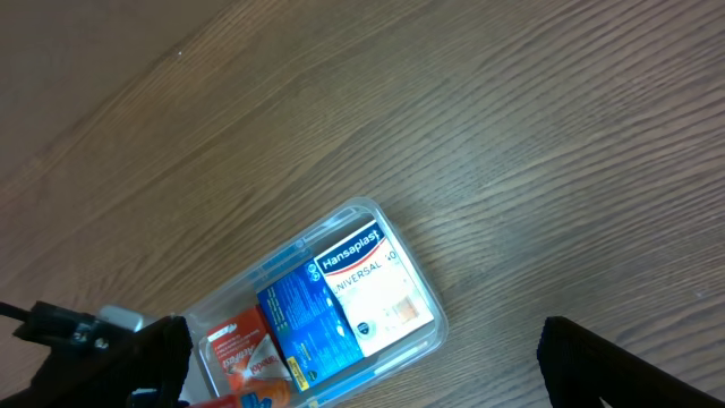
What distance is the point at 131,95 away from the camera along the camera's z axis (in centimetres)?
53.8

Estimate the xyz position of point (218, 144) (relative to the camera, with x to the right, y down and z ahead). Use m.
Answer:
(-0.183, -0.075, 0.477)

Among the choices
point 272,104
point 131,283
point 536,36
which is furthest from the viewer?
point 131,283

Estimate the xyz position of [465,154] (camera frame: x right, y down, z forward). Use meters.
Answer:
(0.107, -0.048, 0.372)

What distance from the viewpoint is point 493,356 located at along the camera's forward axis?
34.6 centimetres

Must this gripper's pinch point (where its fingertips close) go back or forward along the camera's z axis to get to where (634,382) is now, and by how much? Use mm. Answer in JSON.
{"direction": "back", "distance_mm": 32}

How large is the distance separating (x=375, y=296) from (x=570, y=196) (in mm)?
202

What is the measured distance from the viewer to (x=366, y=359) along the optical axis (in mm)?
350

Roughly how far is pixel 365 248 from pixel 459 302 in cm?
10.7

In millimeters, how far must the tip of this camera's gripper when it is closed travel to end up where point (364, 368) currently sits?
284

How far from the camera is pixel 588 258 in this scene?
32.8 centimetres

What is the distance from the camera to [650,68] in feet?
1.067

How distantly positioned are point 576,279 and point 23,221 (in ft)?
2.589

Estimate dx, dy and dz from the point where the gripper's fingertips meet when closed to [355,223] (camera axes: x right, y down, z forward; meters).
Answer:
(-0.004, -0.014, 0.269)

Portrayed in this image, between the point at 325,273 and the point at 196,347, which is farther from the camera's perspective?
the point at 196,347

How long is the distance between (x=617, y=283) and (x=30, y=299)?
78.4cm

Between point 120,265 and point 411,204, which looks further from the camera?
point 120,265

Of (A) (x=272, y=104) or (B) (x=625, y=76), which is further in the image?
(A) (x=272, y=104)

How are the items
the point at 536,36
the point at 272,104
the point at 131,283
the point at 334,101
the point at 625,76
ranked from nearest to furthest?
the point at 625,76
the point at 536,36
the point at 334,101
the point at 272,104
the point at 131,283

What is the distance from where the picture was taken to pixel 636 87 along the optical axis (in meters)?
0.328

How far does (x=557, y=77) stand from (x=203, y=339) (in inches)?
19.40

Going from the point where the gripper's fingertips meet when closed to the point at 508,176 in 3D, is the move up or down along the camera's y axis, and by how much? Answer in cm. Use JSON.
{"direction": "up", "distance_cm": 6.0}

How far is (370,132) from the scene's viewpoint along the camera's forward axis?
0.408 meters

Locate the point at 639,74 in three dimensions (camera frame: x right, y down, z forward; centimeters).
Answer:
(25.3, -11.6, 32.8)

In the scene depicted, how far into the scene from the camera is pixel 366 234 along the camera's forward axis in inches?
13.99

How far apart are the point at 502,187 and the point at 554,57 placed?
135 millimetres

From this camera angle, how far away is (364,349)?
34.4cm
